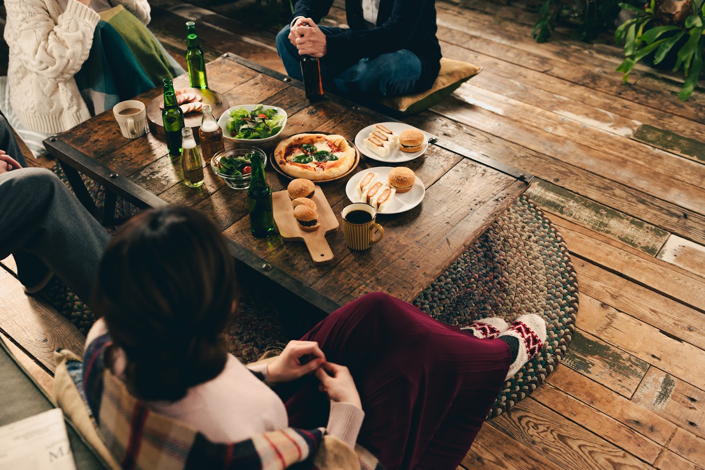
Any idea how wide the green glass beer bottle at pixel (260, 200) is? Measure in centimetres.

6 centimeters

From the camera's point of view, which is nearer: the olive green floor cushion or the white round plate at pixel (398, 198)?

the white round plate

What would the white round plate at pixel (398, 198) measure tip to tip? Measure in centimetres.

21 centimeters

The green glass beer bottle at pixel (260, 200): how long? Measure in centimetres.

21 centimeters

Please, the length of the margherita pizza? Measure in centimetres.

23 centimeters

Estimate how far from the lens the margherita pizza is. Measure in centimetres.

213 centimeters

